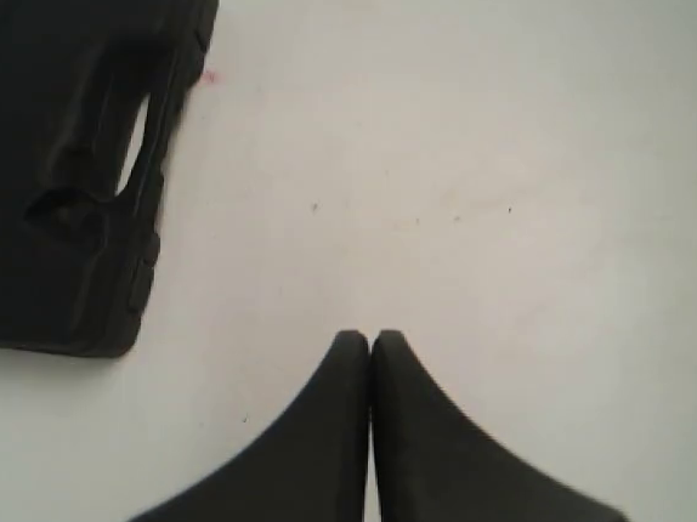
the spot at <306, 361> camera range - 345 millimeters
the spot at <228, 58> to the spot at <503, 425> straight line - 304 millimeters
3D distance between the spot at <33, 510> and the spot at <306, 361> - 170 millimeters
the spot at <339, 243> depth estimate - 365 millimeters
